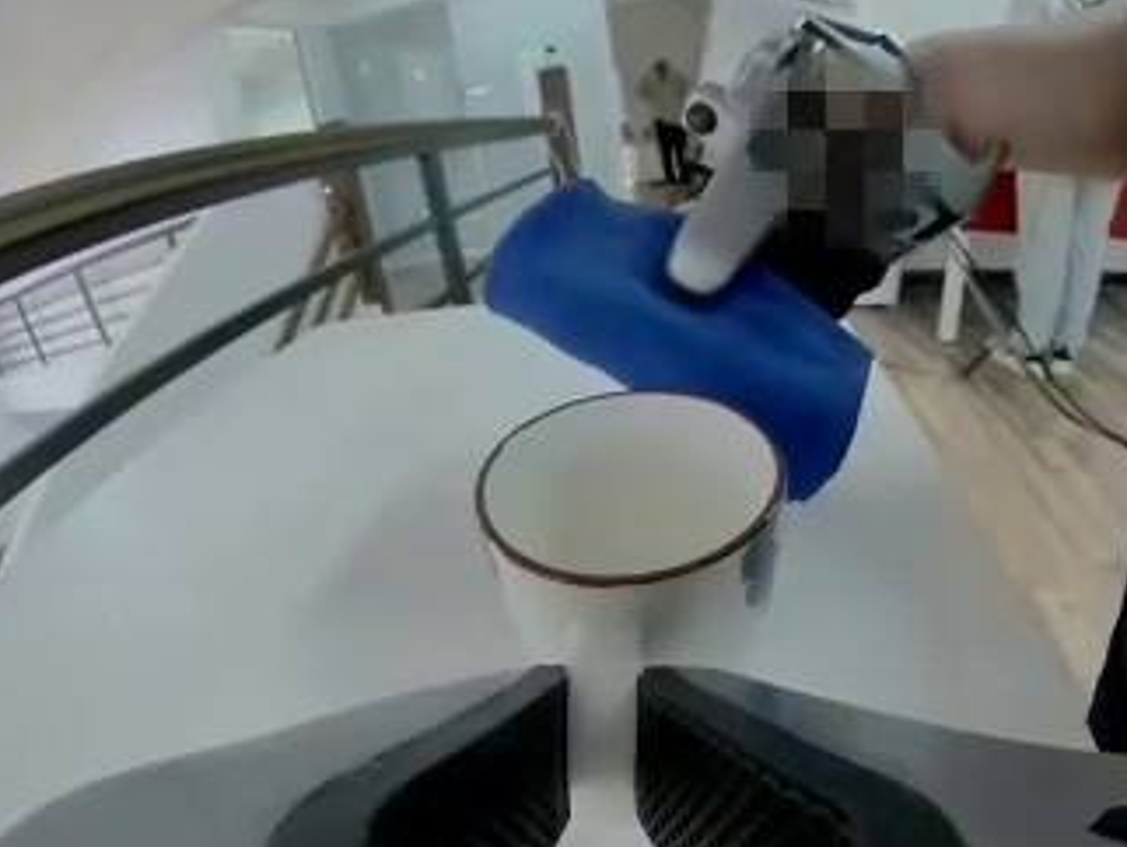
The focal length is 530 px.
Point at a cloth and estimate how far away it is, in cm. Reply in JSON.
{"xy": [572, 278], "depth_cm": 17.7}
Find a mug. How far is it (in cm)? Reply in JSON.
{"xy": [628, 505], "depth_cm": 13.7}
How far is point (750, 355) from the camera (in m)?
0.172
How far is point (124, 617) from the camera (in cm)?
22.9
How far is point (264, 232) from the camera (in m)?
2.501
